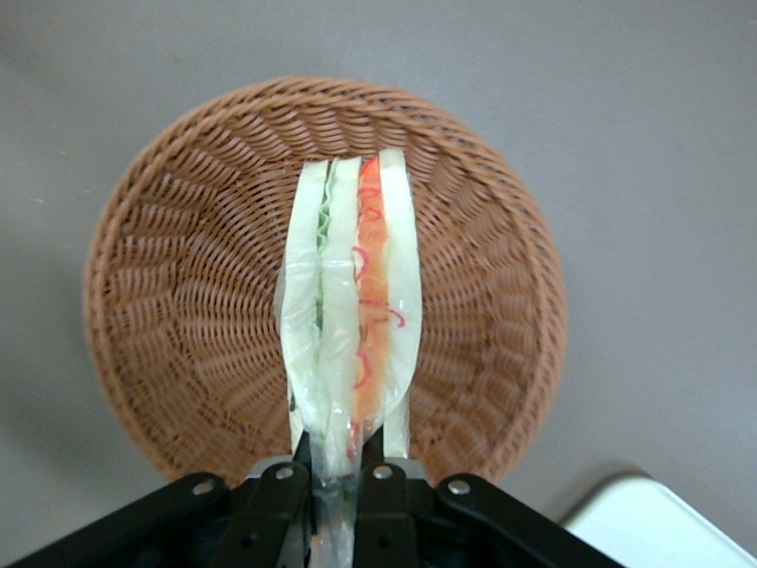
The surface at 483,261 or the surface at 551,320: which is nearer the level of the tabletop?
The surface at 483,261.
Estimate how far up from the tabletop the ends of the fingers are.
0.171 m.
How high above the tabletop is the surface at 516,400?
0.049 m.
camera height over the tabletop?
0.321 m.
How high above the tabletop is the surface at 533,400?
0.057 m.
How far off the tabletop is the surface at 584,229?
0.000 m.
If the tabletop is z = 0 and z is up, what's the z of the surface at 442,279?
0.016 m.
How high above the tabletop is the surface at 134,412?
0.049 m.
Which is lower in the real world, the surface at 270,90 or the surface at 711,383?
The surface at 711,383.
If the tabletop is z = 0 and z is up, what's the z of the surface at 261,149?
0.027 m.
